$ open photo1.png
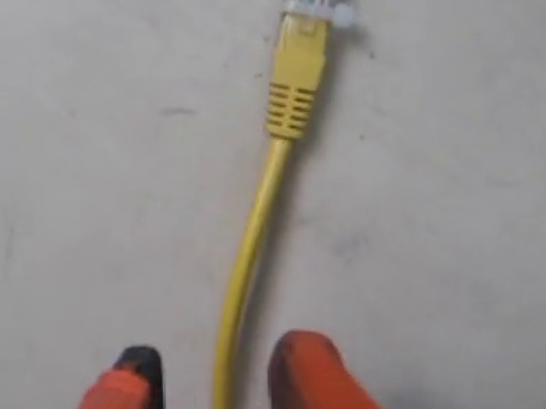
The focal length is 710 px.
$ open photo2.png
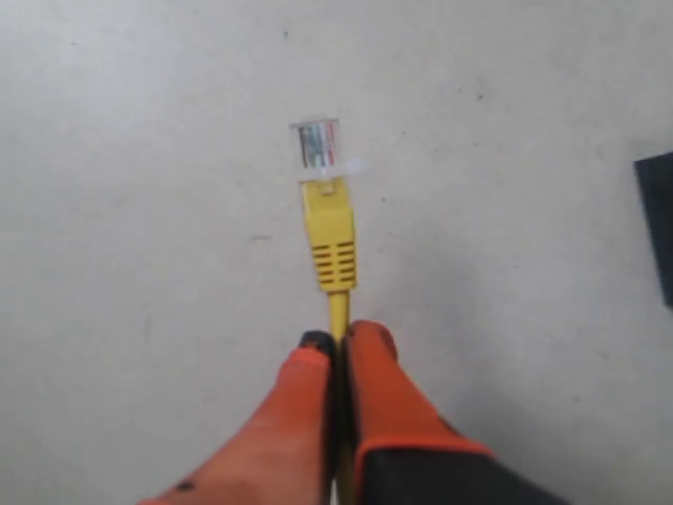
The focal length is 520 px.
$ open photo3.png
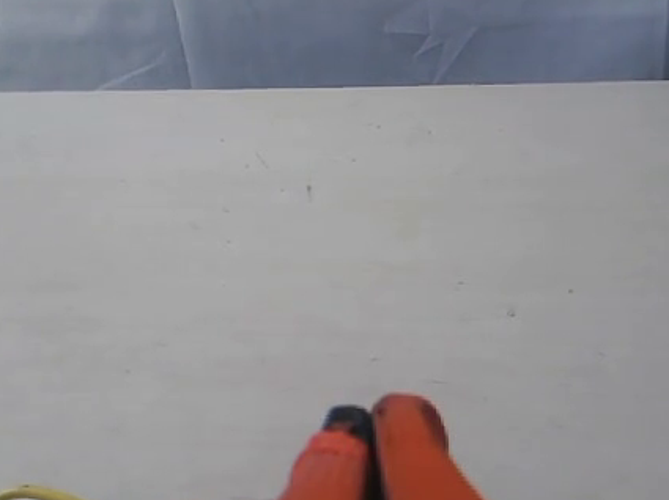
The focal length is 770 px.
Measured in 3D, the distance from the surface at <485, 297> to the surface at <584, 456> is 4.5 inches.
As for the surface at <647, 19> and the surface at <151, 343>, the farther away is the surface at <647, 19>.
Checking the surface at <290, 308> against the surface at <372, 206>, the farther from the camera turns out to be the surface at <372, 206>.
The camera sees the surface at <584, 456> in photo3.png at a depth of 12.9 inches.
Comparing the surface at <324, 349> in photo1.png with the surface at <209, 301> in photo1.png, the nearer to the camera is the surface at <324, 349> in photo1.png.
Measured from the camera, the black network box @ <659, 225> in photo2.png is 6.7 inches away.
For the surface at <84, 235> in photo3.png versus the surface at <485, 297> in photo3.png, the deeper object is the surface at <84, 235> in photo3.png.
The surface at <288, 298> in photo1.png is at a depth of 6.7 inches.
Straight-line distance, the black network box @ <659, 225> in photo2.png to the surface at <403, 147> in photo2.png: 3.4 inches.
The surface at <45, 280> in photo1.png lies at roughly 6.6 inches from the camera.
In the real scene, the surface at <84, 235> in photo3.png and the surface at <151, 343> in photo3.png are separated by 5.0 inches, point to point.
